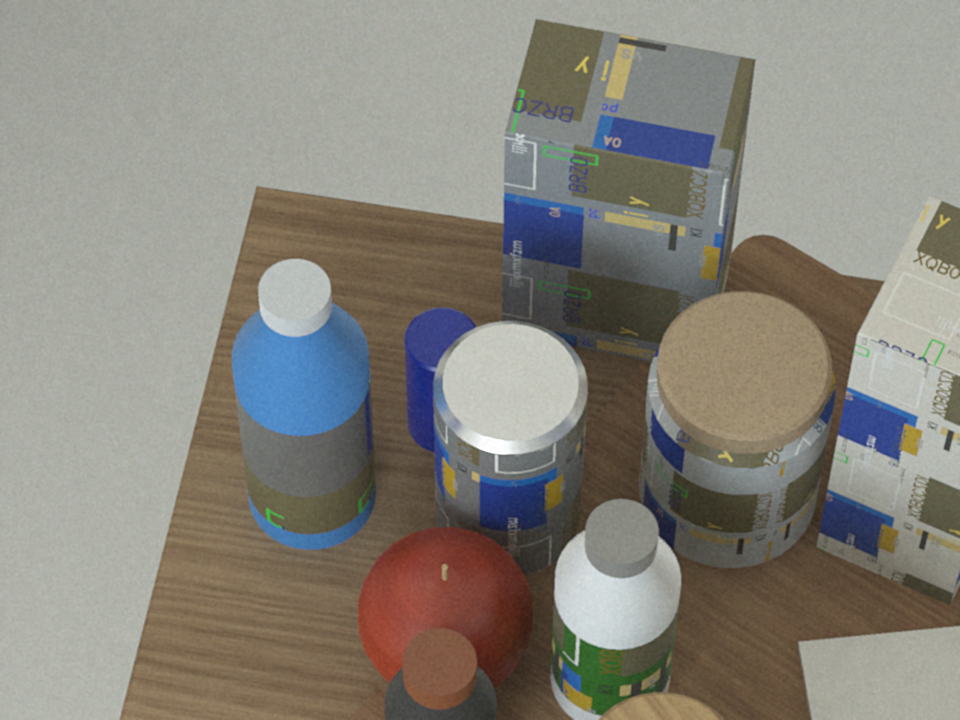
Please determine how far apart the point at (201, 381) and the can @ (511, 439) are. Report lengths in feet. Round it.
4ft.
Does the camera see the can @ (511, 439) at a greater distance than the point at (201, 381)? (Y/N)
N.
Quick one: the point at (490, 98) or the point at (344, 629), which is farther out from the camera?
The point at (490, 98).
